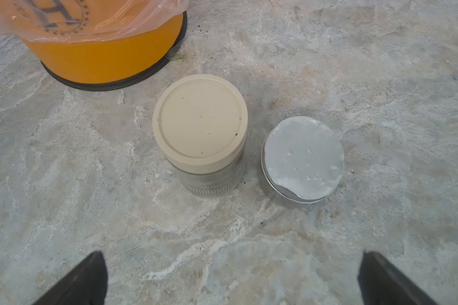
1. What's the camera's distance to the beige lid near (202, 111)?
Along the camera's viewing axis, the beige lid near (202, 111) is 22.4 centimetres out.
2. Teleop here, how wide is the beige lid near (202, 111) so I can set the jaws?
The beige lid near (202, 111) is approximately 7.8 centimetres in width.
